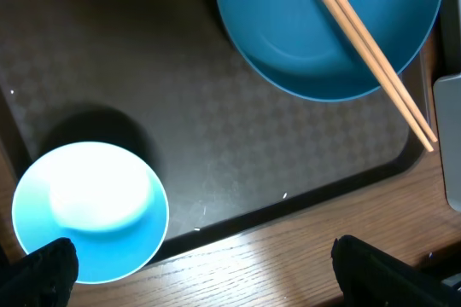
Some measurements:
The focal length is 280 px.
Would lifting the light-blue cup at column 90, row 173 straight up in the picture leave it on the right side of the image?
no

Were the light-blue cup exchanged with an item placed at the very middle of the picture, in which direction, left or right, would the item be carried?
left

